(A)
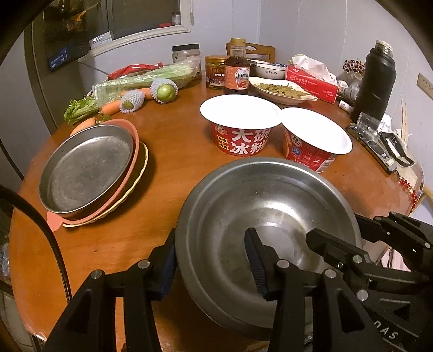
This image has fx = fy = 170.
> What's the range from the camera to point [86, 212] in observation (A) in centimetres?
11.7 cm
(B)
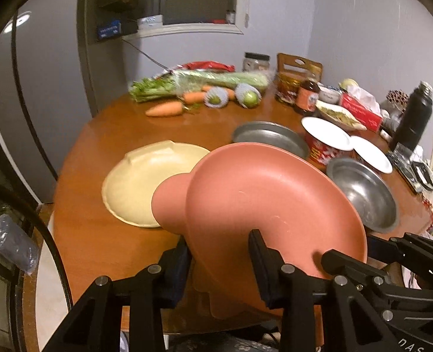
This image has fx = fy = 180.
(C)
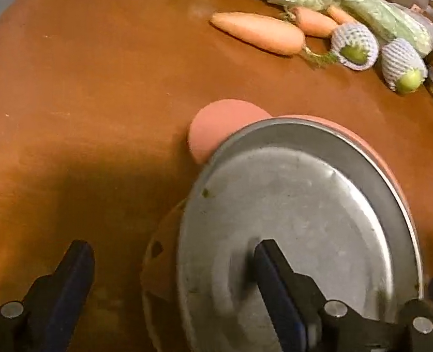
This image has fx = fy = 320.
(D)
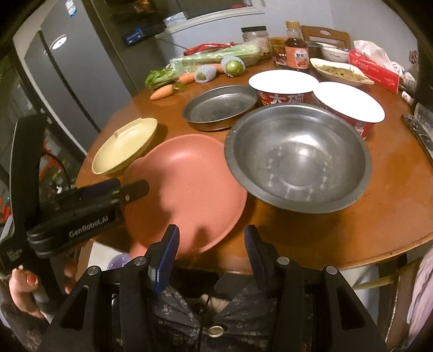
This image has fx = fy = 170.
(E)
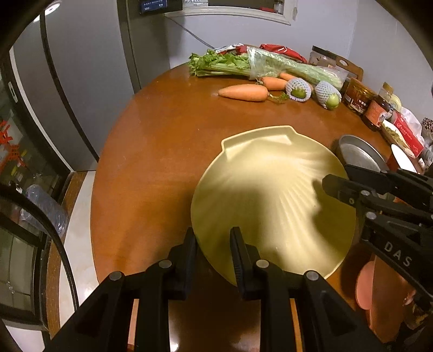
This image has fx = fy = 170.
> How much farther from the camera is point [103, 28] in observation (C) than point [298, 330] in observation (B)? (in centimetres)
18.9 cm
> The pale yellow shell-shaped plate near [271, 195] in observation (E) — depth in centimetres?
14.0 cm
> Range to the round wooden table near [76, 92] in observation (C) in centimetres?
18.5 cm
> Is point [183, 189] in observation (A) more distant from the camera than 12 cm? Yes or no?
yes
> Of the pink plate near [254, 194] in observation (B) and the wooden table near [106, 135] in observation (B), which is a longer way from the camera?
the wooden table
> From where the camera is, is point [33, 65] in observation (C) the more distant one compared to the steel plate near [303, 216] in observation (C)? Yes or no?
yes
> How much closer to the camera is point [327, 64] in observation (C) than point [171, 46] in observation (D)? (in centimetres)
71.0 cm
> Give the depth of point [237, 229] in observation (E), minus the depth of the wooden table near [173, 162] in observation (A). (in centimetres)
-10.0 cm
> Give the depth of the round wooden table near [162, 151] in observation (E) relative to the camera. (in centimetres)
19.6 cm
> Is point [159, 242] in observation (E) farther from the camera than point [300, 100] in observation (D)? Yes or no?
no
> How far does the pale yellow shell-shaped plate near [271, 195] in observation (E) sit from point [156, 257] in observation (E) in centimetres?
11.4 cm
